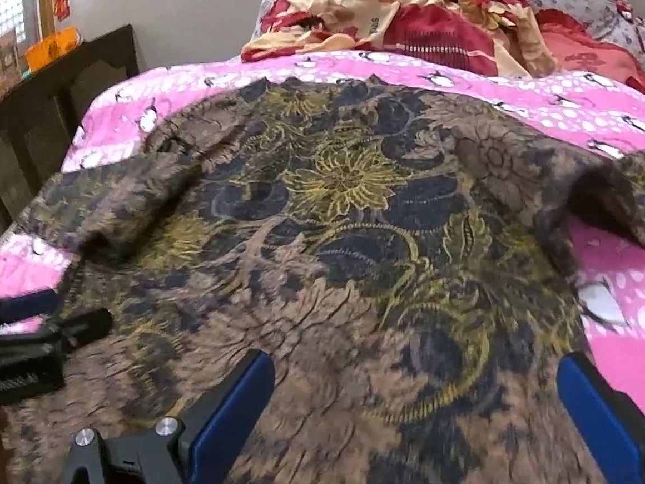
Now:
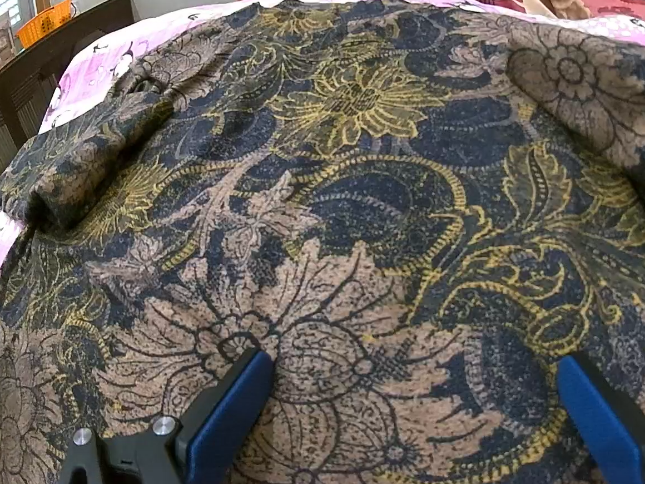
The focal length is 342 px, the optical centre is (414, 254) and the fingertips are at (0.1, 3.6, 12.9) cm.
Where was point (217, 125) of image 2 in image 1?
[245, 193]
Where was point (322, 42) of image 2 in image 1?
[320, 125]
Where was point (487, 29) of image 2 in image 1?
[445, 112]
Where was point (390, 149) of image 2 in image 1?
[369, 219]
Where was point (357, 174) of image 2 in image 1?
[348, 237]
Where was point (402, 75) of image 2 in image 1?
[379, 158]
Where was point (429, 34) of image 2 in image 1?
[401, 119]
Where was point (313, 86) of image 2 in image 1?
[315, 165]
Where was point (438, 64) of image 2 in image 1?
[406, 147]
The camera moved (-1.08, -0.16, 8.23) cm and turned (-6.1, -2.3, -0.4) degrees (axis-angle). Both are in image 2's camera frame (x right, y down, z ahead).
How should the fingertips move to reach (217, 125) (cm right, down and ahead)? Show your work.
Same point in image 1: (245, 193)
Lens distortion: too large to triangulate
Depth by eye: about 16.8 cm
Right of the camera: about -11.8 cm
Down from the camera: about -7.7 cm
From the fingertips = (right, down, depth) - fingertips = (-11.8, -7.7, 16.8) - (0.1, 3.6, 12.9) = (-11.9, -11.3, 3.9) cm
If I closed now, would that point be between the fingertips? no
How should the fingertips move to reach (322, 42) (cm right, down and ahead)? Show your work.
Same point in image 1: (320, 125)
Lens distortion: too large to triangulate
Depth by eye: about 20.3 cm
Right of the camera: about -6.6 cm
Down from the camera: about -15.1 cm
From the fingertips = (right, down, depth) - fingertips = (-6.6, -15.1, 20.3) - (0.1, 3.6, 12.9) = (-6.7, -18.7, 7.4) cm
If I closed now, would that point be between the fingertips? no
